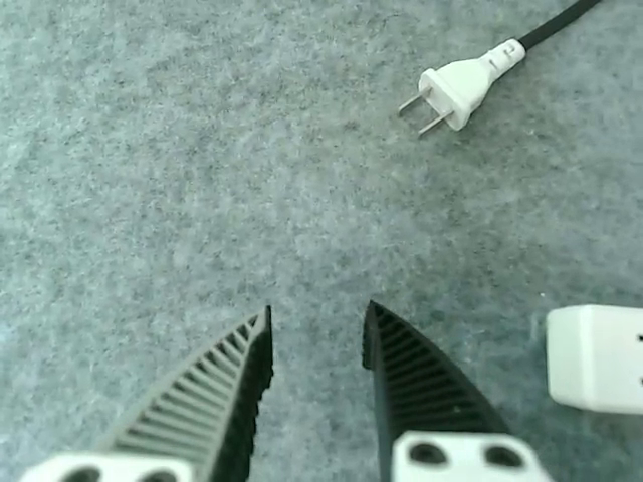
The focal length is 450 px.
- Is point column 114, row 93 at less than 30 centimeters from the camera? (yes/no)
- Yes
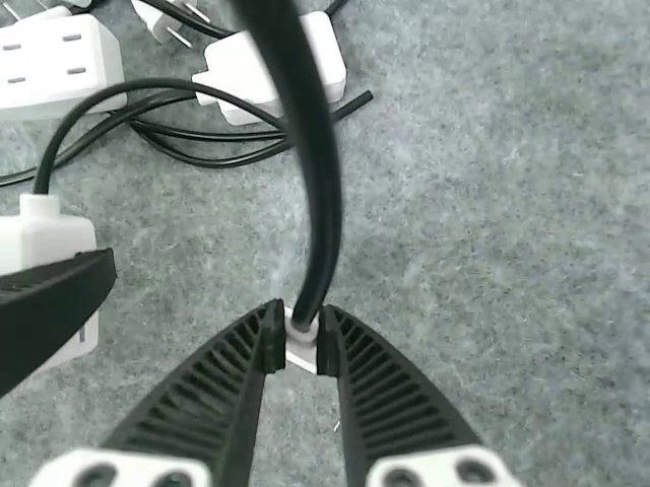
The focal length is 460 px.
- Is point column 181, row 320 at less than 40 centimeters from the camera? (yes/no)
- Yes
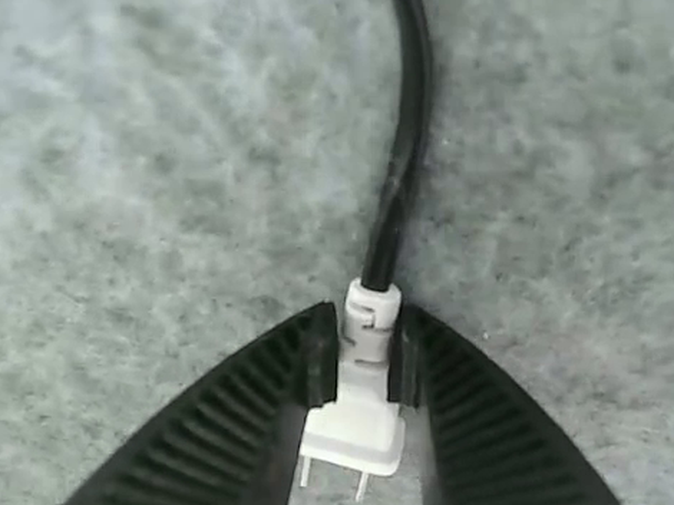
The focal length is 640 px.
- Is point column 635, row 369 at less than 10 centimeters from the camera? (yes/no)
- No
